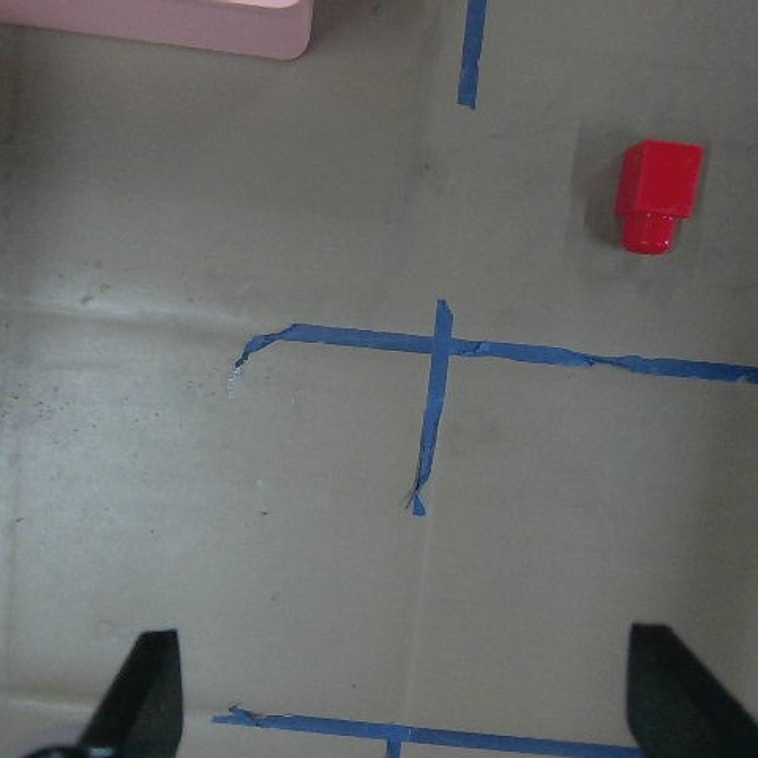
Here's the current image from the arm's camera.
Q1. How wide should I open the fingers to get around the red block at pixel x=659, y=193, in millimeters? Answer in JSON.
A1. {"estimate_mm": 42}

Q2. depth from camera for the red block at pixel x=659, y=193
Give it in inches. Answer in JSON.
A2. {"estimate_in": 15.1}

